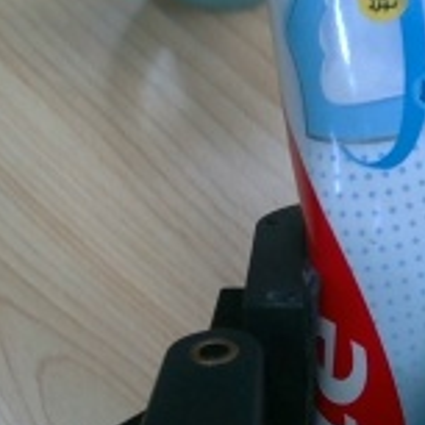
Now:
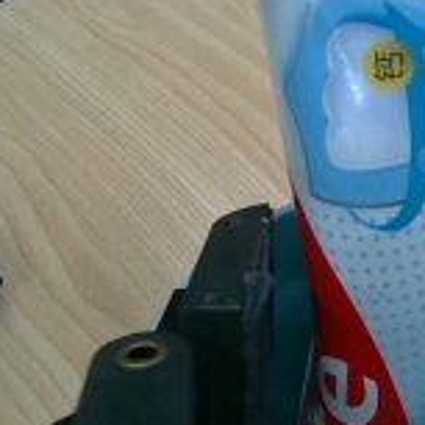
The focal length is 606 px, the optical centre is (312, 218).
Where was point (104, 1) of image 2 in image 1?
out of view
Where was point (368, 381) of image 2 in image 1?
moved
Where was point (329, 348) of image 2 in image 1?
on the gripper
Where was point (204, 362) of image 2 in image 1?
on the gripper
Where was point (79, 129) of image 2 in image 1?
out of view
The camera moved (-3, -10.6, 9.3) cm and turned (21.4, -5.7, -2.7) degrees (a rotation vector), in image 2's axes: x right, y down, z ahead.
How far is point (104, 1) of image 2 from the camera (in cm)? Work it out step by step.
Same point in image 1: out of view, so can't triangulate
Estimated depth ≈ 37.7 cm
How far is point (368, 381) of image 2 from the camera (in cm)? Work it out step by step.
Same point in image 1: it moved, so can't triangulate
Estimated depth ≈ 7.4 cm
